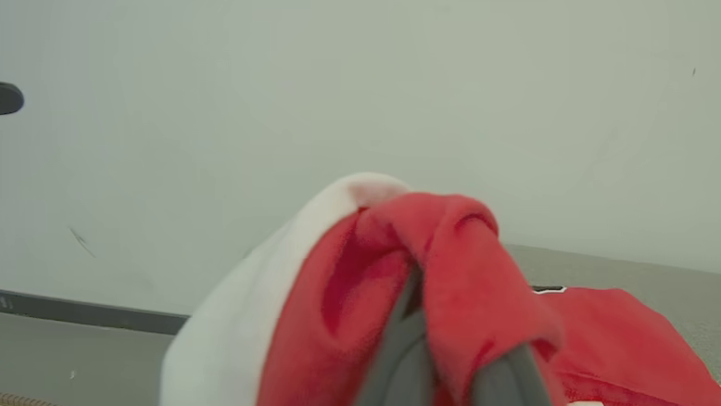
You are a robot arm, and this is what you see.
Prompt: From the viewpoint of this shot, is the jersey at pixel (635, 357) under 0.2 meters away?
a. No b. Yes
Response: a

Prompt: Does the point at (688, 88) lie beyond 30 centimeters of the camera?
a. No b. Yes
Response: b

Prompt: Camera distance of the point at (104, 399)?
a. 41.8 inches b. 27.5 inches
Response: b

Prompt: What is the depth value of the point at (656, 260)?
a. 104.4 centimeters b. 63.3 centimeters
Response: b

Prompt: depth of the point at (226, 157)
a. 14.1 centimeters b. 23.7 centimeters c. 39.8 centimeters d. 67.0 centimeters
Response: d

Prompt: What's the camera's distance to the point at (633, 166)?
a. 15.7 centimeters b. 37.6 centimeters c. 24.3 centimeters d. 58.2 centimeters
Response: d

